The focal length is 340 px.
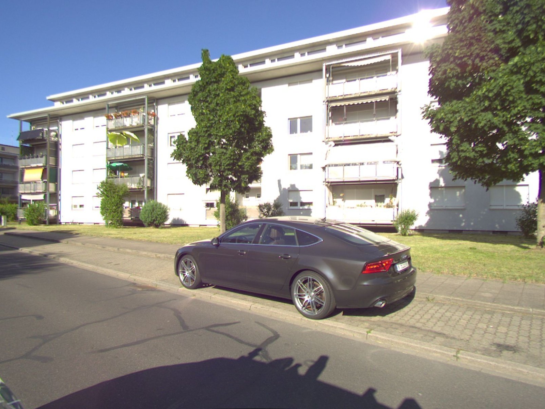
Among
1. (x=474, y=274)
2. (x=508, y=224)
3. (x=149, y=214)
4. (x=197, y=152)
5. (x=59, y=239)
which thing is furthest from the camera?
(x=149, y=214)

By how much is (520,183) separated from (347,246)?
33.1ft

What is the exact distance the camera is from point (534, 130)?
8.94 m

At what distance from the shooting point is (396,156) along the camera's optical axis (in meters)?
22.1

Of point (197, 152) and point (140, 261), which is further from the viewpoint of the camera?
point (197, 152)

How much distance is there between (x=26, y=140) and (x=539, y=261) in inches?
1710

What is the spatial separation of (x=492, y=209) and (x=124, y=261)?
70.0ft

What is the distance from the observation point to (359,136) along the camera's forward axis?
75.1 feet

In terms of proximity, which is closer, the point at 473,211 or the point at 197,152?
the point at 197,152

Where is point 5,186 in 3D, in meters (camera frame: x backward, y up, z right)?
(-60.60, 3.26, -49.46)

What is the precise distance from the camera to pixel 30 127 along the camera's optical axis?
38203 millimetres

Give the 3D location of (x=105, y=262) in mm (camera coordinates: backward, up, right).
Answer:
(-10860, -1855, -5464)

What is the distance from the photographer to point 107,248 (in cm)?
1354

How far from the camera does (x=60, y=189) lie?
3648cm

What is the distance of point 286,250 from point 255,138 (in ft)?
35.9

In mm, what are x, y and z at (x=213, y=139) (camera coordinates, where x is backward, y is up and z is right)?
(-14234, 2654, -2518)

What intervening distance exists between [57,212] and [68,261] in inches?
1186

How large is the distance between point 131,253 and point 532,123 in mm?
12608

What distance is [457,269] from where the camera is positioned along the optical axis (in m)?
7.61

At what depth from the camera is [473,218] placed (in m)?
21.8

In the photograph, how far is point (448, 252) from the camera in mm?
11254

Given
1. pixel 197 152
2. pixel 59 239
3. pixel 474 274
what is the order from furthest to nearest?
pixel 59 239 → pixel 197 152 → pixel 474 274
